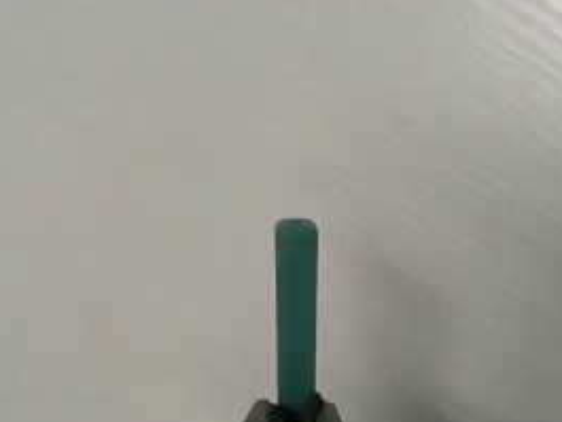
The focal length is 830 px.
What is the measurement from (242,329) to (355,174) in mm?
53

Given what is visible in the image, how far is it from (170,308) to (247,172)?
0.150 ft

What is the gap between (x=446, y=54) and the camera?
0.662 feet

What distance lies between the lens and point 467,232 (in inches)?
7.85

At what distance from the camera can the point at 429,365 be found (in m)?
0.204

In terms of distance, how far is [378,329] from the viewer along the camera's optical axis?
210mm

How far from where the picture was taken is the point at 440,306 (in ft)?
0.665

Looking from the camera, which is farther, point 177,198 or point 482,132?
point 177,198

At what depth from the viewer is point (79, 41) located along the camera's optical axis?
0.252 metres

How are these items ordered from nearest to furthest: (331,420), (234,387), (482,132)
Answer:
(331,420)
(482,132)
(234,387)

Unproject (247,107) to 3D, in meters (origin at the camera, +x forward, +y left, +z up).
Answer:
(0.227, 0.009, 0.027)

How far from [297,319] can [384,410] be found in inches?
3.33

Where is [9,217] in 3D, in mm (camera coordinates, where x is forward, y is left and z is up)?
(266, 84, -3)

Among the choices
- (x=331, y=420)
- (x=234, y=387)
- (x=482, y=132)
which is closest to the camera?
(x=331, y=420)

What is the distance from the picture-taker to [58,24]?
0.837ft

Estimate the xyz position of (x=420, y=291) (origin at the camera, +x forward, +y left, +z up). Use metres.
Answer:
(0.205, -0.035, -0.020)

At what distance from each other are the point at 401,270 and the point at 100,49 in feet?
0.358

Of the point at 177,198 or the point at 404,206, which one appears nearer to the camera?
the point at 404,206

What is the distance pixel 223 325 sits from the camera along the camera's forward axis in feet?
0.758

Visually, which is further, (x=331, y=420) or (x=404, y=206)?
(x=404, y=206)

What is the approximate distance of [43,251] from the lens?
26.0 cm

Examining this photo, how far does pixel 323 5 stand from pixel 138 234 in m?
0.082

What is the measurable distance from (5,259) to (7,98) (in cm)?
4.9
